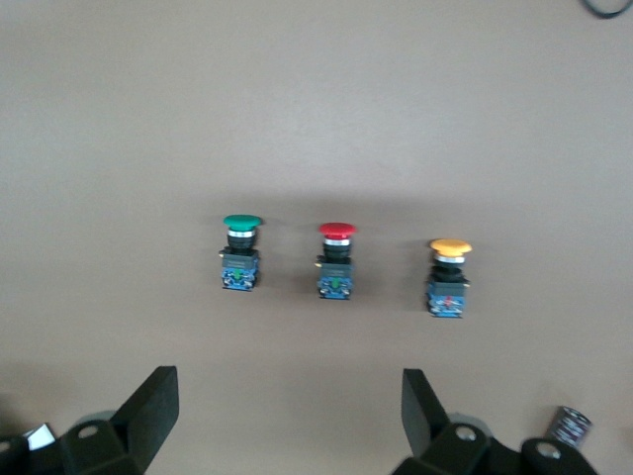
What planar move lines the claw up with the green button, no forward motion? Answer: left: 7.0 cm and up: 1.6 cm
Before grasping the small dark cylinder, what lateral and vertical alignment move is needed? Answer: right: 29.3 cm and down: 18.0 cm
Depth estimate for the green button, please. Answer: 41.2 cm
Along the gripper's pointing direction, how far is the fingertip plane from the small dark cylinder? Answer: 24.1 cm
